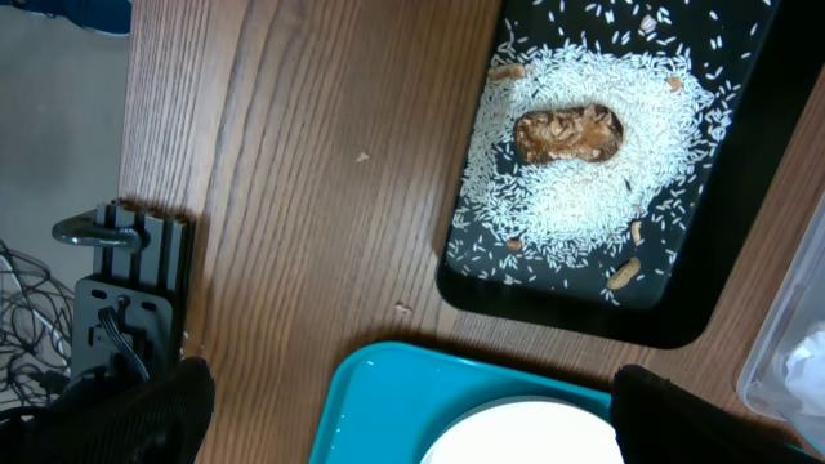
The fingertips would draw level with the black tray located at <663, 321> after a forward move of 17.6 cm.
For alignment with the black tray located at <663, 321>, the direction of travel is right.
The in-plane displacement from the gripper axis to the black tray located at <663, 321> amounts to 18.4 cm right and 12.1 cm down.
